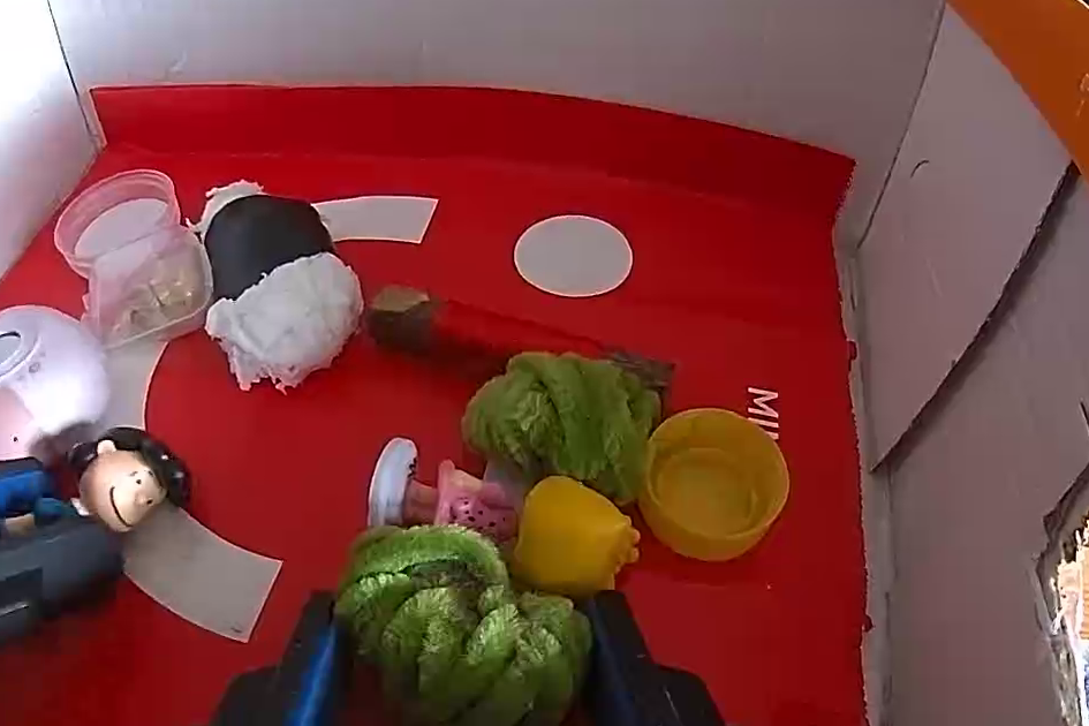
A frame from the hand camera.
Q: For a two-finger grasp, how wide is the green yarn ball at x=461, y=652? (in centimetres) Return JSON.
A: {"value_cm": 3.0}
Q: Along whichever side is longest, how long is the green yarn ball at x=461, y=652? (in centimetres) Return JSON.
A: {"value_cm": 4.2}
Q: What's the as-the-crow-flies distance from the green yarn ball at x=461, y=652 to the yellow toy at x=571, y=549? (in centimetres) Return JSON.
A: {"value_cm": 2.9}
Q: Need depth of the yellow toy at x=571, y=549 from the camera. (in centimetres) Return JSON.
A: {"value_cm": 12.0}
